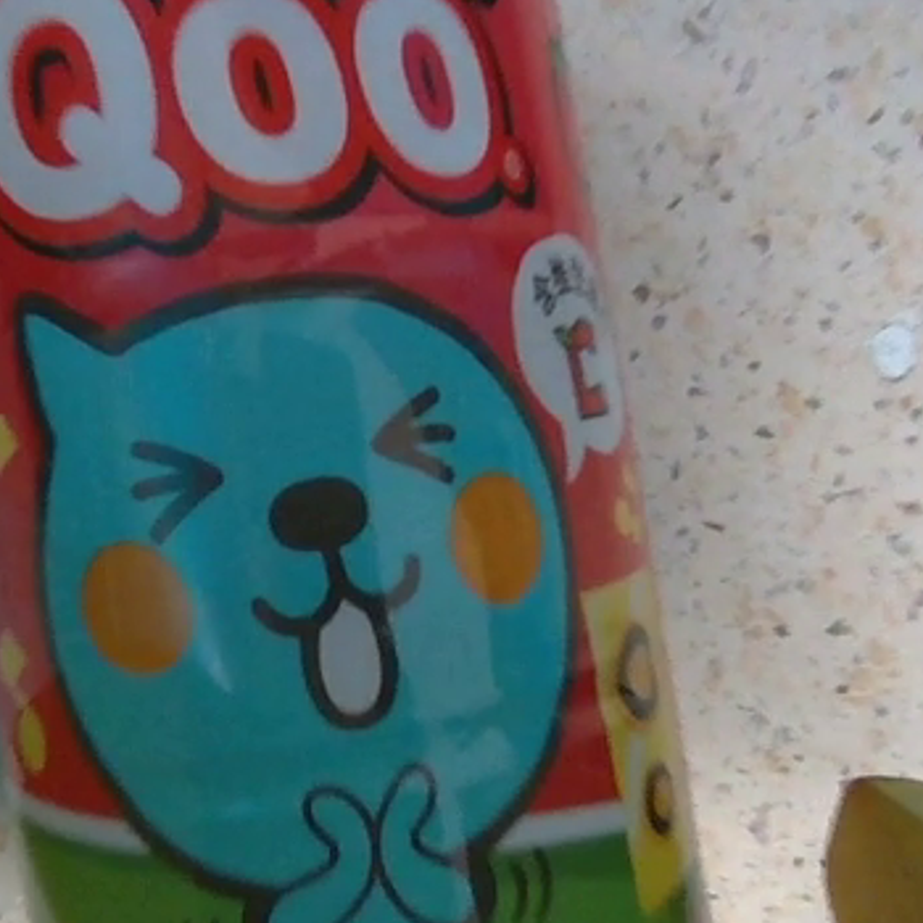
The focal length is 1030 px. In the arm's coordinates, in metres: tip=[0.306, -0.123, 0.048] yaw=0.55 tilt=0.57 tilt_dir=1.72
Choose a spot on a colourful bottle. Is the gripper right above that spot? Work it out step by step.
Colourful bottle: at (312, 549)
Where the gripper would land: (364, 831)
Offset right in the image ≈ -0.010 m
Offset up in the image ≈ 0.026 m
Image right, in the arm's axes = (cos(yaw), sin(yaw)) = (cos(0.55), sin(0.55)) = (0.853, 0.523)
Image up, in the arm's axes = (-sin(yaw), cos(yaw)) = (-0.523, 0.853)
Move = offset right * image right + offset up * image up = -0.010 * (0.853, 0.523) + 0.026 * (-0.523, 0.853) = (-0.022, 0.017) m
Goal = tip + move = (0.306, -0.123) + (-0.022, 0.017) = (0.284, -0.106) m
Length of the move = sqrt((-0.022)^2 + 0.017^2) = 0.028 m
Lined up (within 0.02 m)? 0.028 >= 0.02, so no
